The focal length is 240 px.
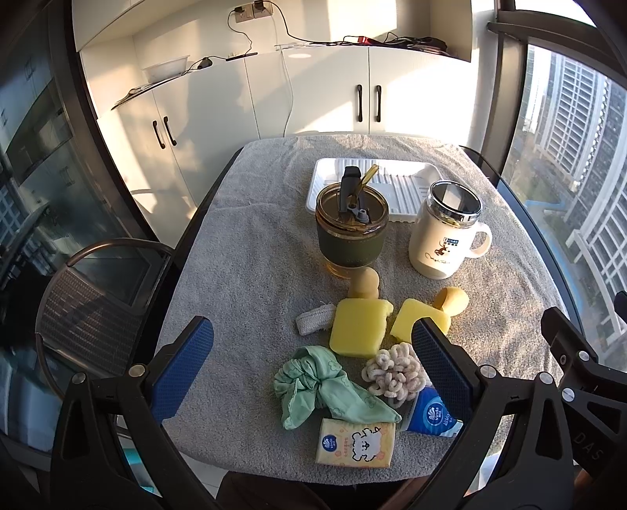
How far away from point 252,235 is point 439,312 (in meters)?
0.313

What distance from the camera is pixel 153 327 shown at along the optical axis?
0.998 feet

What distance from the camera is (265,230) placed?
1.373 ft

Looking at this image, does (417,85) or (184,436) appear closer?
(184,436)

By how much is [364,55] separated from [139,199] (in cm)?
118.6

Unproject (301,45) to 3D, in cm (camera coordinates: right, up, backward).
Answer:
(-3.3, 72.3, -62.7)

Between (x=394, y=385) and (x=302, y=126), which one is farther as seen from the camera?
(x=302, y=126)

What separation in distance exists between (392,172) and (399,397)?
450mm

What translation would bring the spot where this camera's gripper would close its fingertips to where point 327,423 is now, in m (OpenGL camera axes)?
(0.016, -0.133, -0.060)

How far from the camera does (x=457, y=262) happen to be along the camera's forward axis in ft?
0.942

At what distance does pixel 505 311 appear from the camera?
0.261 meters

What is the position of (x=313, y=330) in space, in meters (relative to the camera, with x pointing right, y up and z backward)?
(0.002, -0.095, -0.278)

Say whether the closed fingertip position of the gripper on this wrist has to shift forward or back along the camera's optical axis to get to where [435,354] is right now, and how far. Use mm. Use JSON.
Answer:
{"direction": "back", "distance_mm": 48}

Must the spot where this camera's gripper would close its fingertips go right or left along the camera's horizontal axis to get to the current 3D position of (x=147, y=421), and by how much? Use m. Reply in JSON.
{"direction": "left", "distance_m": 0.044}

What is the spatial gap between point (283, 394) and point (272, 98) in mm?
784

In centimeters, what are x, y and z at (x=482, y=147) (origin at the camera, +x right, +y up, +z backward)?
(63.2, 37.9, -66.8)

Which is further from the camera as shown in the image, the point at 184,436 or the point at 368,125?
the point at 368,125

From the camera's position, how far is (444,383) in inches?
2.86

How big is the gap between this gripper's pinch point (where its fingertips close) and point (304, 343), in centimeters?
16.6

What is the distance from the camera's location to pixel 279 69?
0.585m

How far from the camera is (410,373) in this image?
0.205 meters

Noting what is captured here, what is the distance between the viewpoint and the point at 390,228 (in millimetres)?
392

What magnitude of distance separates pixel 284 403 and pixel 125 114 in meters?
1.106

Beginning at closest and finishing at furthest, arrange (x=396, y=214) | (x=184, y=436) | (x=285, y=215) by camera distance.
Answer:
(x=184, y=436) → (x=396, y=214) → (x=285, y=215)

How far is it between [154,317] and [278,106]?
27.48 inches

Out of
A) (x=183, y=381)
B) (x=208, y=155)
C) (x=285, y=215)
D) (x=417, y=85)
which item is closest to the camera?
(x=183, y=381)

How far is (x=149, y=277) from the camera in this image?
1192mm
